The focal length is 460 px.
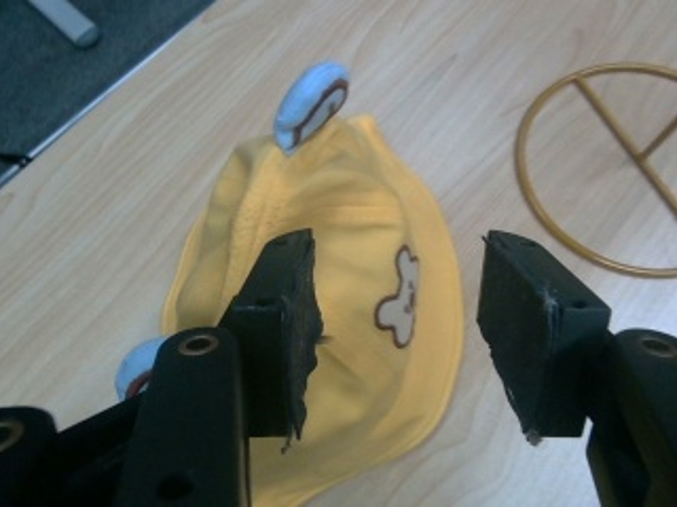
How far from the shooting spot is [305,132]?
0.600ft

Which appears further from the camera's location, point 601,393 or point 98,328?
point 98,328

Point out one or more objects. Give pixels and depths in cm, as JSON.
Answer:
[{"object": "cap", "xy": [354, 243], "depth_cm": 19.4}]

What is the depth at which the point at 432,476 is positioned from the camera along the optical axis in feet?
0.83

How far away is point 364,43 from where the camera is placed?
35.7 cm

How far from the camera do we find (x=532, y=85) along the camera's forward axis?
1.069 ft

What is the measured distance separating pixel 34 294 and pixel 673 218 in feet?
1.39

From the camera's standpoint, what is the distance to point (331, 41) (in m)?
0.36

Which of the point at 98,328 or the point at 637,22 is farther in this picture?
the point at 637,22

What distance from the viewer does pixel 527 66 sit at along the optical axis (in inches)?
13.05

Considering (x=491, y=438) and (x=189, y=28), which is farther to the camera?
(x=189, y=28)

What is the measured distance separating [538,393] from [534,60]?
326 mm

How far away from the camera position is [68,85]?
119.1 centimetres

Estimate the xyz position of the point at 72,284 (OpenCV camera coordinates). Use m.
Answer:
(-0.180, 0.021, 0.318)

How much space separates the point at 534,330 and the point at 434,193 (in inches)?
9.34

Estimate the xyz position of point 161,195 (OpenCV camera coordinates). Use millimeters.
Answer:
(-126, -42, 333)

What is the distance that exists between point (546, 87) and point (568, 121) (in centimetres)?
3.1

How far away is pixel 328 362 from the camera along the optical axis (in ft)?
0.63
